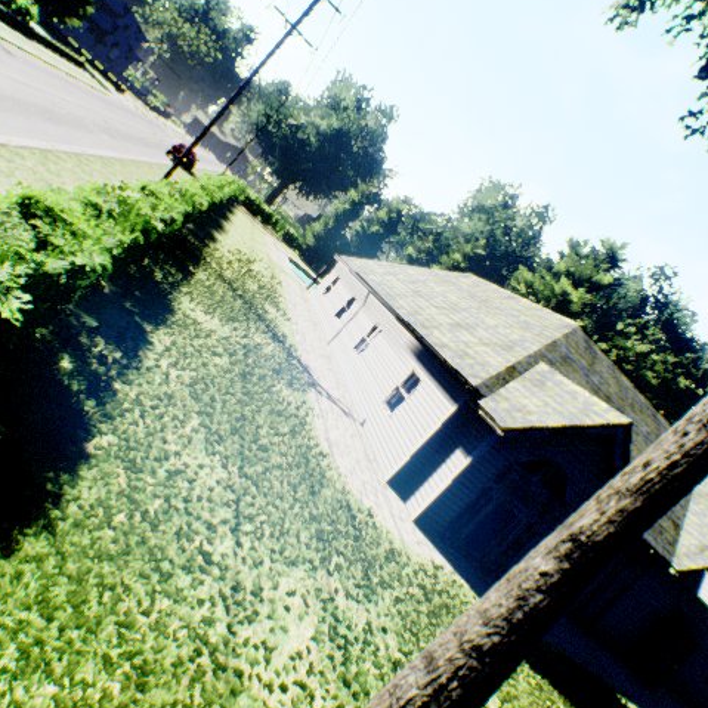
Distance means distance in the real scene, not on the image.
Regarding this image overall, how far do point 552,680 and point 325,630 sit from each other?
23.1 feet

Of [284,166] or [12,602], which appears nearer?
[12,602]

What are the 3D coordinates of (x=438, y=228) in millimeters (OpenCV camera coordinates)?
(12256, -18427, 67212)

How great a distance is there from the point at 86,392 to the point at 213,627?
3.40m

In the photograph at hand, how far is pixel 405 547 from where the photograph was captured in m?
10.5

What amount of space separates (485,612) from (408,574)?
4285 mm

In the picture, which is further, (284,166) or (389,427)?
(284,166)

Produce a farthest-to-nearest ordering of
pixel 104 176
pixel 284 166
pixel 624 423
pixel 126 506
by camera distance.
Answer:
pixel 284 166, pixel 104 176, pixel 624 423, pixel 126 506

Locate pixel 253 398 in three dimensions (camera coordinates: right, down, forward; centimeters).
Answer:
(-221, 93, 1053)

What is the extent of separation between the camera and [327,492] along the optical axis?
31.9 ft

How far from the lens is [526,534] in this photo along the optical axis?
13432 mm

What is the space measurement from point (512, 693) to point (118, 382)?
8.43m

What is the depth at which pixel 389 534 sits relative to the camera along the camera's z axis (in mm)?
10423

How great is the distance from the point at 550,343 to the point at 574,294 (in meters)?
36.5

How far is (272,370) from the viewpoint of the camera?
13140 mm

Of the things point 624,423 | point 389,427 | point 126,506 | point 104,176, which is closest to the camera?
point 126,506

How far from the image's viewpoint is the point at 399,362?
16.3 m

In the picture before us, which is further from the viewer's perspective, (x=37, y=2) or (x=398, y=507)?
(x=37, y=2)

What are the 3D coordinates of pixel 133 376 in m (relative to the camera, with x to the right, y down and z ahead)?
(-3.53, 0.32, 7.65)

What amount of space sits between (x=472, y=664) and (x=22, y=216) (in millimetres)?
7179

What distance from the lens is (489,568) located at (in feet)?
44.9

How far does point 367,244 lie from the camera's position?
5403cm

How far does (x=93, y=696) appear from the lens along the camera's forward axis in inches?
148
